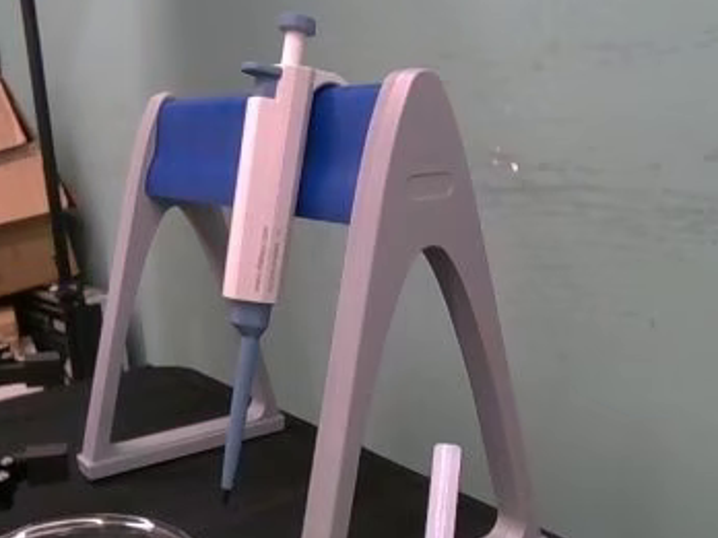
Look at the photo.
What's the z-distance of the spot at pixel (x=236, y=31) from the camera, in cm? It's roughly 120.4 centimetres from the lens.
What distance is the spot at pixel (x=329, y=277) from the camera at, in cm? I'd say 110.9 centimetres.
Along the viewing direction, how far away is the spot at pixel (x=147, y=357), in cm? It's roughly 174.9 centimetres from the lens.
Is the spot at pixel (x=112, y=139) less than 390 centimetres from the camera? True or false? True
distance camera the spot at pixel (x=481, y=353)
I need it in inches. Roughly 16.4 inches from the viewpoint.
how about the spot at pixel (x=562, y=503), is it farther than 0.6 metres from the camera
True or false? True
